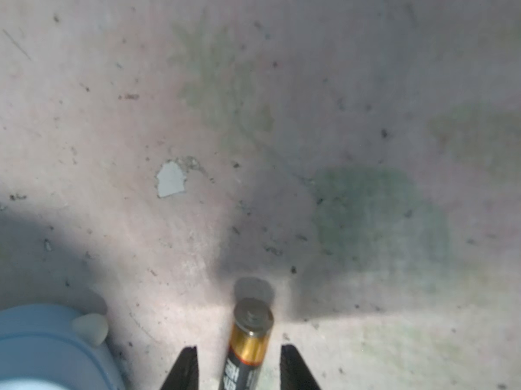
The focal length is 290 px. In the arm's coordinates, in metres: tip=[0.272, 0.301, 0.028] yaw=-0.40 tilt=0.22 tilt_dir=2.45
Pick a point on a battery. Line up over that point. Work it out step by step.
Battery: at (244, 372)
Going straight down, the gripper lands at: (235, 352)
Gap right in the picture ≈ 0.004 m
Gap up in the picture ≈ -0.008 m
Picture right, in the arm's axes = (cos(yaw), sin(yaw)) = (cos(-0.40), sin(-0.40)) = (0.921, -0.389)
Picture up, in the arm's axes = (-sin(yaw), cos(yaw)) = (0.389, 0.921)
Move = gap right × picture right + gap up × picture up = 0.004 × (0.921, -0.389) + (-0.008) × (0.389, 0.921) = (0.001, -0.009) m
Goal = tip + move = (0.272, 0.301) + (0.001, -0.009) = (0.273, 0.292) m
Length of the move = √(0.001² + (-0.009)²) = 0.009 m
Lined up to begin with (within 0.02 m)? 0.009 < 0.02, so yes
